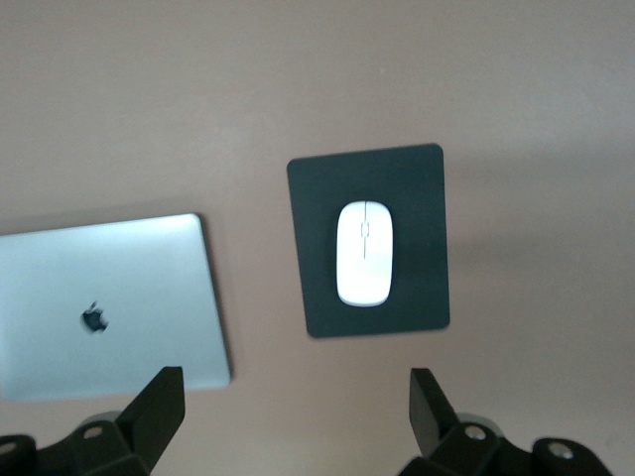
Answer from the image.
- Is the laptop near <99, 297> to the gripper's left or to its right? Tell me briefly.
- Left, judging by the image.
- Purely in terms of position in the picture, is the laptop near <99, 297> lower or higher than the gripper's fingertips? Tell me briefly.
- In the picture, the laptop near <99, 297> appears higher than the gripper's fingertips.
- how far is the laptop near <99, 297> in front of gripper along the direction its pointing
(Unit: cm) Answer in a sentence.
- I'd say 28.2 cm.
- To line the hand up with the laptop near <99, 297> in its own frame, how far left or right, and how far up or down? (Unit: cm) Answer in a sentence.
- Move the gripper 24.9 cm left and 2.8 cm down.
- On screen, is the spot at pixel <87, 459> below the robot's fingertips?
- Yes.
